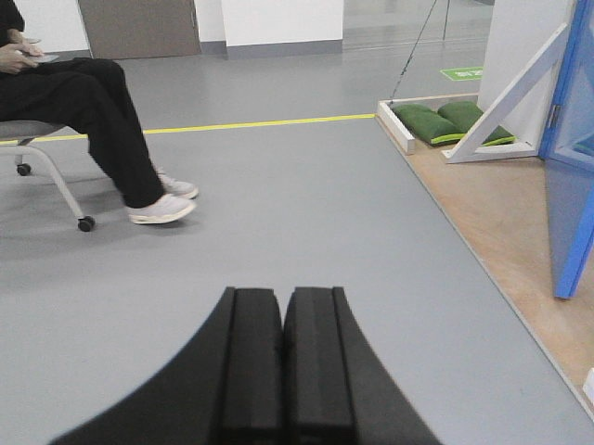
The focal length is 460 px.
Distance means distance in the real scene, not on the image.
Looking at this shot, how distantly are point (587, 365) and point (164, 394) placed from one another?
1.326 metres

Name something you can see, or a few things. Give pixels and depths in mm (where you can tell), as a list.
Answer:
- seated person [84,103]: 1522 mm
- wheeled chair [56,181]

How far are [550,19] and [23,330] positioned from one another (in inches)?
87.74

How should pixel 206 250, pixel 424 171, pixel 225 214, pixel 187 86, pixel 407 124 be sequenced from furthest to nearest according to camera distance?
pixel 187 86
pixel 407 124
pixel 424 171
pixel 225 214
pixel 206 250

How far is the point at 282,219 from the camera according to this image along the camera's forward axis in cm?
176.9

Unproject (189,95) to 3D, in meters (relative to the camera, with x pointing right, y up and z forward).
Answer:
(-0.653, 0.730, 3.116)

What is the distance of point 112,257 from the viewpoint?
5.307 feet

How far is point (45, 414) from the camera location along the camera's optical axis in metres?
1.098

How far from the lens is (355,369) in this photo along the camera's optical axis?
4.05 inches

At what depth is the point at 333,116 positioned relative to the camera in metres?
2.660

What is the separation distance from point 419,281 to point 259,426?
1.421 meters

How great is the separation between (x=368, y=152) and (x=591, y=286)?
1.112m

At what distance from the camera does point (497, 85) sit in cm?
233.0

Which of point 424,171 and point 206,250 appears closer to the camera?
point 206,250

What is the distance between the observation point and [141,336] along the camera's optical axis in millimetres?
1291

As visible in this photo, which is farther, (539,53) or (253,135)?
(253,135)

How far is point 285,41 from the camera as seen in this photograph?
3.789 metres

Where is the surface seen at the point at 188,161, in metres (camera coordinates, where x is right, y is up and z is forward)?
(-0.476, 0.200, 2.245)
